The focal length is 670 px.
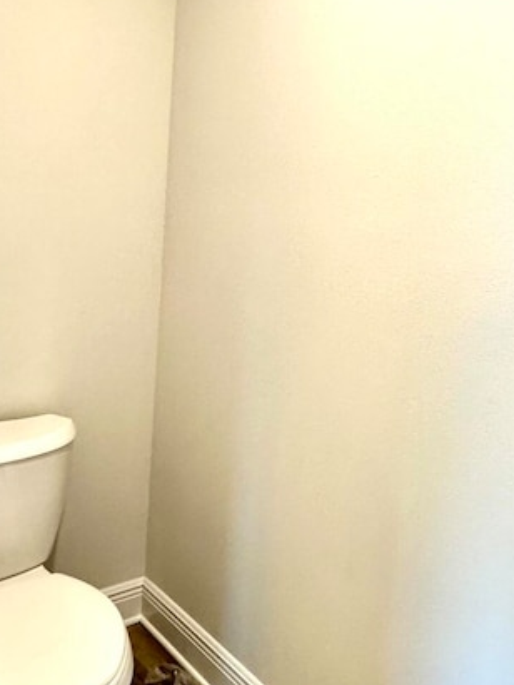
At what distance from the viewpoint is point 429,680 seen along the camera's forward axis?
1282mm

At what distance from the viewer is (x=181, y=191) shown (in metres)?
1.95

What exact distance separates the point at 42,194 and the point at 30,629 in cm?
103

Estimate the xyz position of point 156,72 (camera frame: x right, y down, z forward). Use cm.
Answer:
(-28, -78, 193)

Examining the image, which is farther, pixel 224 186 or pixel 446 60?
pixel 224 186

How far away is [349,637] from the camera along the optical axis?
146 cm

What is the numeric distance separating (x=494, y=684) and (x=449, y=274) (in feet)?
2.34

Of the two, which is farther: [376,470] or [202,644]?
[202,644]

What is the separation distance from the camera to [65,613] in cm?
159

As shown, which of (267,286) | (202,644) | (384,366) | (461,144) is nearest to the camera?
(461,144)

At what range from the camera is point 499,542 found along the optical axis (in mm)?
1123

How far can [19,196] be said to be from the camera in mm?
1809

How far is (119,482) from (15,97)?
3.68 ft

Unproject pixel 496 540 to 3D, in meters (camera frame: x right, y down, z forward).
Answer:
(0.41, 0.34, 1.13)

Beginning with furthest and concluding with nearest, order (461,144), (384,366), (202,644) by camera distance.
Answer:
(202,644) > (384,366) > (461,144)

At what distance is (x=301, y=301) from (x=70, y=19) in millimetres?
983

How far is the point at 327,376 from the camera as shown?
146cm

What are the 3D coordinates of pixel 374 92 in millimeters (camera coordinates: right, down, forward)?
(235, -498, 1277)

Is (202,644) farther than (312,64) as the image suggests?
Yes

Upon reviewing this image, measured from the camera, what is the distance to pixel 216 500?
1.87m

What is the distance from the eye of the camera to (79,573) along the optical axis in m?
2.16

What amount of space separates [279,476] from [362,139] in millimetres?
804

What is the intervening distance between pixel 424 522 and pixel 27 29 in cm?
151
